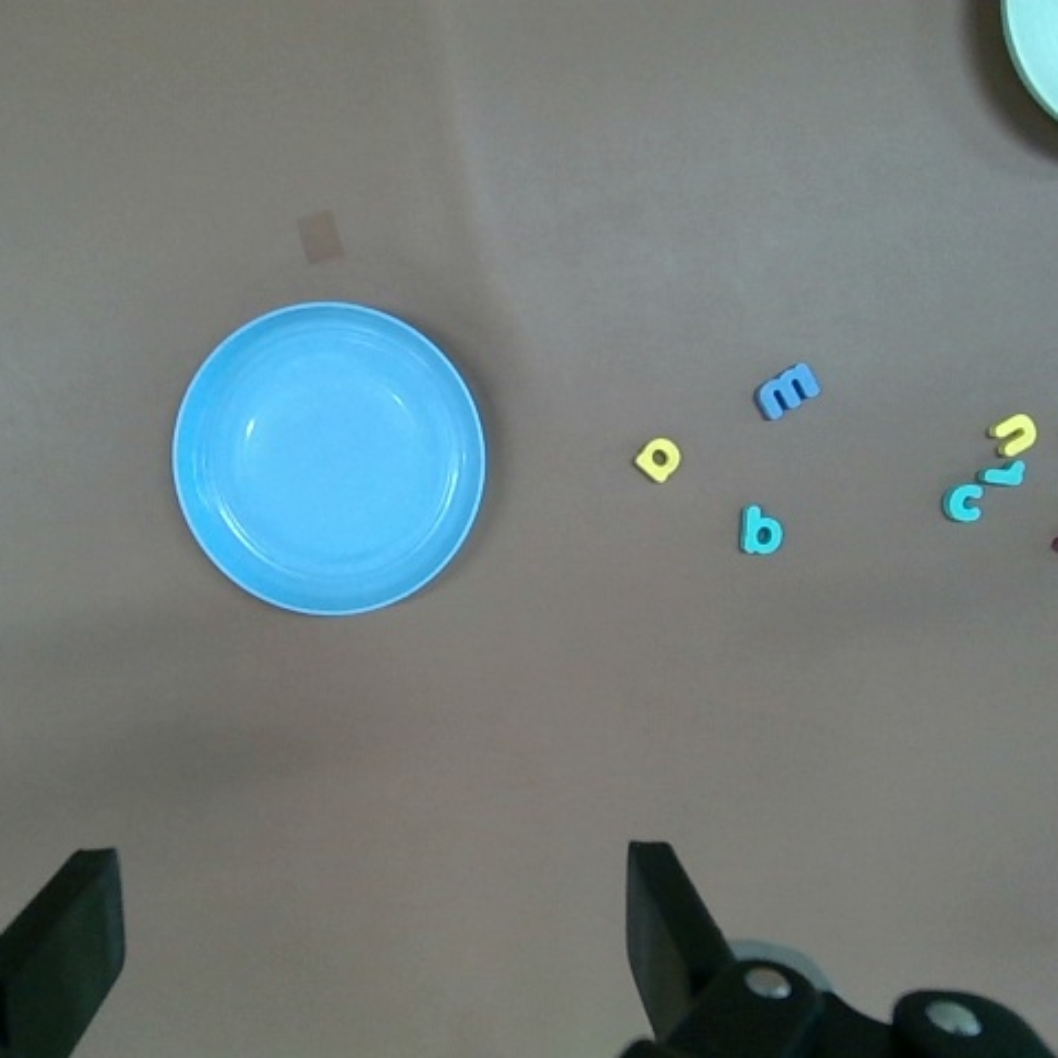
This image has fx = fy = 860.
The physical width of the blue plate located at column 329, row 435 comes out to 20 centimetres.
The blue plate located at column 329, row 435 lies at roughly 56 centimetres from the camera.
